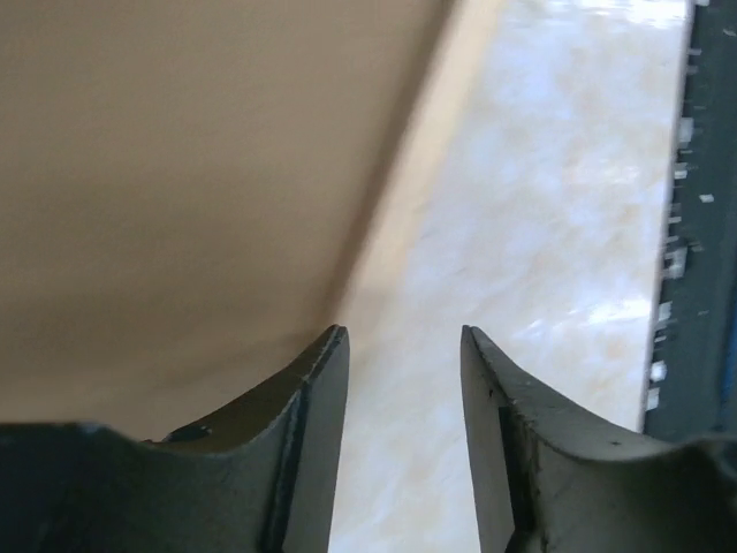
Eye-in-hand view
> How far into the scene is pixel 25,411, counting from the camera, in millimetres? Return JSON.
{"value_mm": 155}
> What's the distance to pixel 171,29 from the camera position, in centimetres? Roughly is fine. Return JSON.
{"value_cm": 14}
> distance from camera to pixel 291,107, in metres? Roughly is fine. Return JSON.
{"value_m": 0.15}
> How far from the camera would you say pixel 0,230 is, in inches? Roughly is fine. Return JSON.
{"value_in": 6}
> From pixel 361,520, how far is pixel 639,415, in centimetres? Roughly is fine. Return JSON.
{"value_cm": 16}
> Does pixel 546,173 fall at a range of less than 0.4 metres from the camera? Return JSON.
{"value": true}
